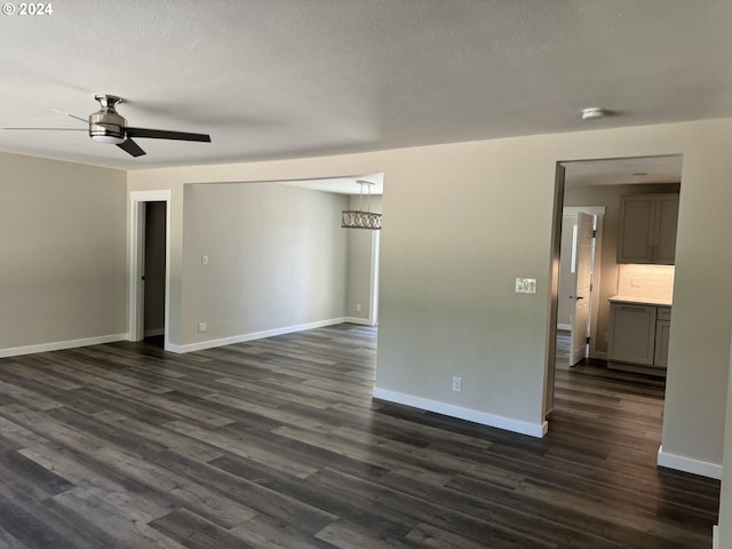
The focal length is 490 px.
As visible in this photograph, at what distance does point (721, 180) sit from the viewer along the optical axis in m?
3.17

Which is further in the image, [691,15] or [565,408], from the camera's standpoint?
[565,408]

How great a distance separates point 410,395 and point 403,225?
5.19 ft

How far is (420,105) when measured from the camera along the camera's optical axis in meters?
3.06

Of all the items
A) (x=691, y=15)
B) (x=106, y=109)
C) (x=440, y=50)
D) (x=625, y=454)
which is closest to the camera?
(x=691, y=15)

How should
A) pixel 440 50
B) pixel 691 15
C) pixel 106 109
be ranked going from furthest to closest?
1. pixel 106 109
2. pixel 440 50
3. pixel 691 15

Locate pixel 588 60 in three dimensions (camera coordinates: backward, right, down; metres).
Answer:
(-2.22, 1.01, -0.98)

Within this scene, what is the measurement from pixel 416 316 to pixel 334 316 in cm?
486

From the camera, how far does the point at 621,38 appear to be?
1983mm

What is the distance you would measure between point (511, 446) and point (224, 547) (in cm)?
223

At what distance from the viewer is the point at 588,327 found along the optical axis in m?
6.83

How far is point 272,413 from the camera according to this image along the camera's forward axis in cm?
429

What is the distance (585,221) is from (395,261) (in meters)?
3.23

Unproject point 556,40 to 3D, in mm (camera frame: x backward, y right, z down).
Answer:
(-2029, 792, -973)

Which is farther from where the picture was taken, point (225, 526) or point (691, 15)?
point (225, 526)

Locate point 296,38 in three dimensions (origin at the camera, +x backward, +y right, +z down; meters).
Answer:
(-2.10, -0.30, -1.02)

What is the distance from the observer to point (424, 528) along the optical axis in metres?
2.59

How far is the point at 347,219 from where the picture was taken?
8.79 metres

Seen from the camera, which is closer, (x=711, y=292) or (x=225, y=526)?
(x=225, y=526)

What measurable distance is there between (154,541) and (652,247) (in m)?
6.20

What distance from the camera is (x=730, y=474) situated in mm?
1994

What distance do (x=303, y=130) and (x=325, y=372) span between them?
2987 mm

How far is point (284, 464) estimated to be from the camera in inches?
130
